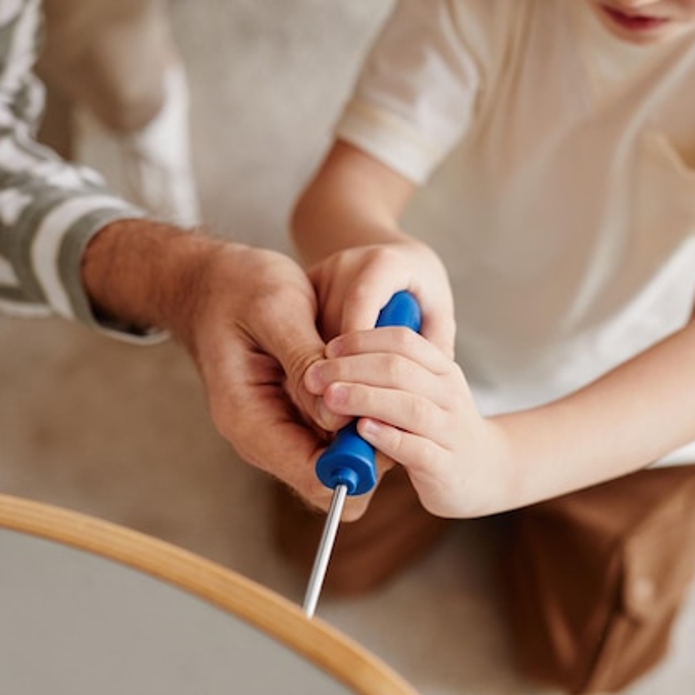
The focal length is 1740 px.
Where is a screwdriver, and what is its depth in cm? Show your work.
Position in the image: (352, 457)
Edge pixels: (305, 614), (405, 290)
Size in the image = √((405 − 305)² + (614 − 290)²) = 339 px
Actual size ≈ 15.0 cm
Distance from the camera = focal length × actual size / size in the image = 1740 × 15.0 / 339 = 77.0 cm
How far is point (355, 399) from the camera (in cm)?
77.7
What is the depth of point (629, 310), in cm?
112.2
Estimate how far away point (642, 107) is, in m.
1.02
